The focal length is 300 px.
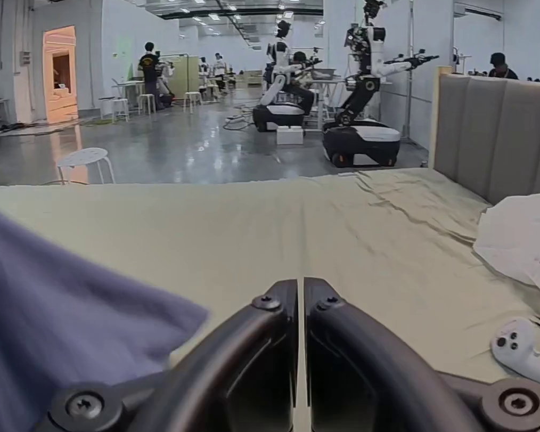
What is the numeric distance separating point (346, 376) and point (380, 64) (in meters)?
2.578

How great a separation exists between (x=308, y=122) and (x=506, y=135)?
3.756 meters

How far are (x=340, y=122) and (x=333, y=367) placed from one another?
2.694 metres

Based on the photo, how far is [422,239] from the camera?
1.985 feet

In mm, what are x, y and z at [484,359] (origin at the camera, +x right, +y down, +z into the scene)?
(279, 217, 321)

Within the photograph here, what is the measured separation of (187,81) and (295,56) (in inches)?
124.46

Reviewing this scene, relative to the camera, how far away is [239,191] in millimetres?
920

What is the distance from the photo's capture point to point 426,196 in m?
0.793

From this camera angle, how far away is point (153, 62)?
571.4 centimetres

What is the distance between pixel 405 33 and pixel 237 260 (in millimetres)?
3459

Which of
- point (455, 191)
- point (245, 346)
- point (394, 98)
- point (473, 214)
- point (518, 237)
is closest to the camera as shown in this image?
point (245, 346)

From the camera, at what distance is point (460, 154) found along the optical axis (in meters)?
0.812

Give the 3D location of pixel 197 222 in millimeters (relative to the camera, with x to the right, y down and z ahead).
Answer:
(-180, 20, 744)

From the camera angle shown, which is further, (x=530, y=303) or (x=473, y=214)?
(x=473, y=214)

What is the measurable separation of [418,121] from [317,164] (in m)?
1.301

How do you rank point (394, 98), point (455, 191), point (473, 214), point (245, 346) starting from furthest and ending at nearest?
point (394, 98)
point (455, 191)
point (473, 214)
point (245, 346)

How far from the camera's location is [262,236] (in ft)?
2.230

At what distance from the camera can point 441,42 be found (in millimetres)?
2052

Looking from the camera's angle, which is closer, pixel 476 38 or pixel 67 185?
pixel 67 185

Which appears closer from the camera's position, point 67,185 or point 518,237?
point 518,237

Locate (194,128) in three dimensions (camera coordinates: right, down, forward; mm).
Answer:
(-1183, -1289, 4414)

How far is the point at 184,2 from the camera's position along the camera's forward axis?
239.31 inches

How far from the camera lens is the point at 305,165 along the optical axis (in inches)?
107.04
